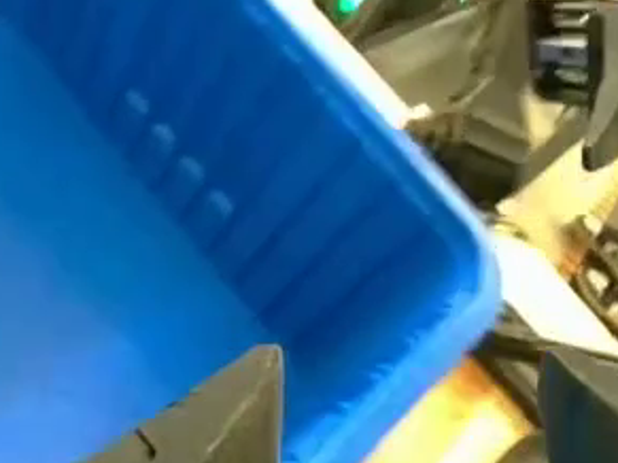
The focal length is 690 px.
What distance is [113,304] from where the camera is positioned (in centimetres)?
48.5

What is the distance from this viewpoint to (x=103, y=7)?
481 mm

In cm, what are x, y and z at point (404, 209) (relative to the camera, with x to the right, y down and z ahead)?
(5.5, -1.2, 39.2)

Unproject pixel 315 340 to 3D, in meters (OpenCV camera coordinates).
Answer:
(0.005, 0.079, 0.495)

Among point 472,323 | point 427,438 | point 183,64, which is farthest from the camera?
point 427,438

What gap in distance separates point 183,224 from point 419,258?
0.210m

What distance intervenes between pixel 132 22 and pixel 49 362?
8.91 inches

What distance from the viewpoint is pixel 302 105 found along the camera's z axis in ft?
1.335

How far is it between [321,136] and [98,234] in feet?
0.643

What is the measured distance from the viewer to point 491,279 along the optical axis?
0.365 metres

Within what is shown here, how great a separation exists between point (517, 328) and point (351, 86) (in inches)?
12.64

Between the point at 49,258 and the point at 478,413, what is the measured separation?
1.217ft

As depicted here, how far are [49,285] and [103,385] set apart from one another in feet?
0.253

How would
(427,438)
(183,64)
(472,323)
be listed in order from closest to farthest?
(472,323) < (183,64) < (427,438)

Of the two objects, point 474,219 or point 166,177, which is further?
point 166,177

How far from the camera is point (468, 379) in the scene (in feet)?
1.993

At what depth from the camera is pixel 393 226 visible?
402mm

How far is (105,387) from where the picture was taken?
45.2cm

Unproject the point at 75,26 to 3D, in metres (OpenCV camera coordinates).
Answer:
(-0.165, -0.146, 0.511)

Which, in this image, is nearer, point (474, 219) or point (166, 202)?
point (474, 219)

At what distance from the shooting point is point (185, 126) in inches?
18.98

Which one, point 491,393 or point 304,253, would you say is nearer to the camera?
point 304,253

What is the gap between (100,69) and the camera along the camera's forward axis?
51.5 centimetres
